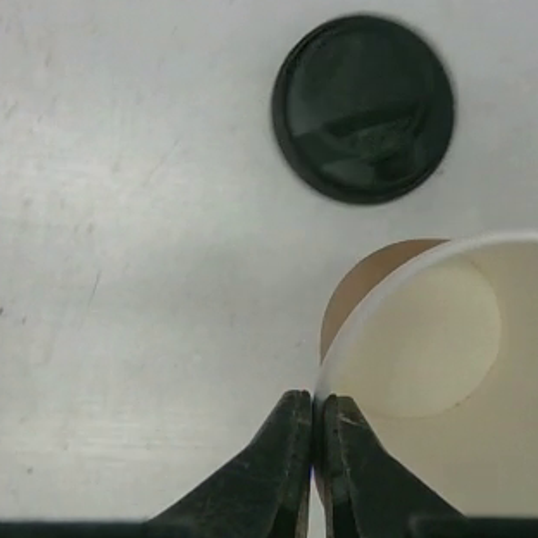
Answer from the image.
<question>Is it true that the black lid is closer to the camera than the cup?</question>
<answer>no</answer>
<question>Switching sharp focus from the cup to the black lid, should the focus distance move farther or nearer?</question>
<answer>farther</answer>
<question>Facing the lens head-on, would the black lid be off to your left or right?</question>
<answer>left</answer>
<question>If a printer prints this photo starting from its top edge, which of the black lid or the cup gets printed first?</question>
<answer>the black lid</answer>
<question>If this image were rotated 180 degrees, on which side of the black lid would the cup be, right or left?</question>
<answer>left</answer>
